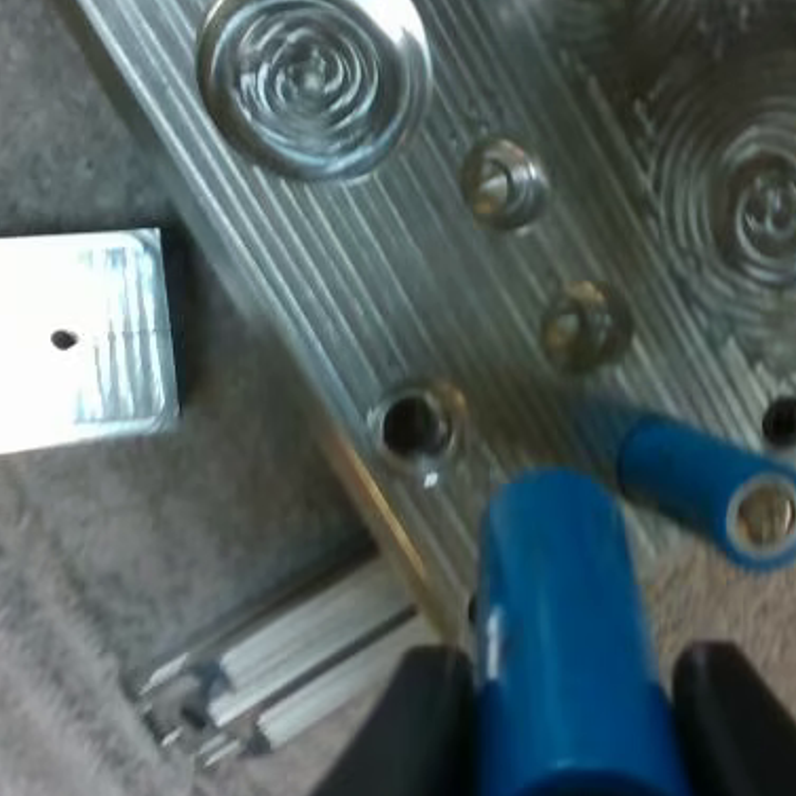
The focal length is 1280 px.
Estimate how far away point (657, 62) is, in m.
0.241
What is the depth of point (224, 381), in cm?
28.3
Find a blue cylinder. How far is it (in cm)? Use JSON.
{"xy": [674, 469], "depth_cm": 22.3}
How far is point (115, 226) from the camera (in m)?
0.275
